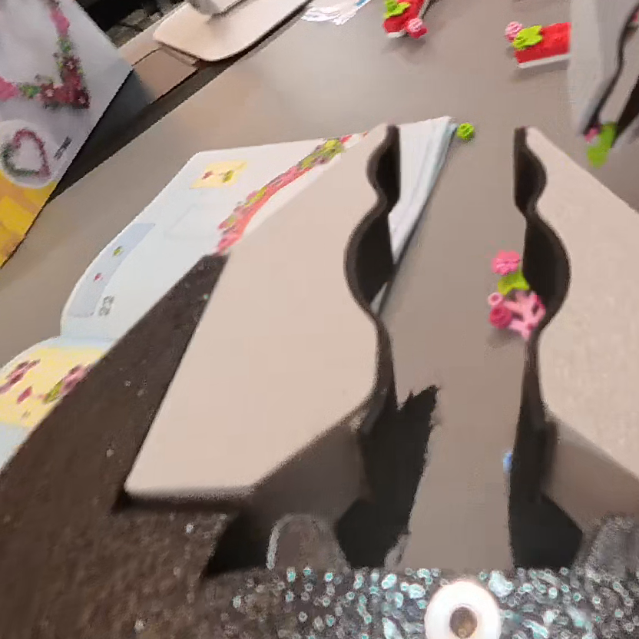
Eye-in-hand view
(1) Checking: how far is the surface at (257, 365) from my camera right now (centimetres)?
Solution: 8.3
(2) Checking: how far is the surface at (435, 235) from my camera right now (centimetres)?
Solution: 23.8
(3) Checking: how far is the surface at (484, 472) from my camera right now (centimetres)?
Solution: 17.9
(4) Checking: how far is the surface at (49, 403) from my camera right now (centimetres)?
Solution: 27.5
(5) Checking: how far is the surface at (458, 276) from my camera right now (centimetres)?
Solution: 22.1
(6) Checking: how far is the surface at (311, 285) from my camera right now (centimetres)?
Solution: 9.2
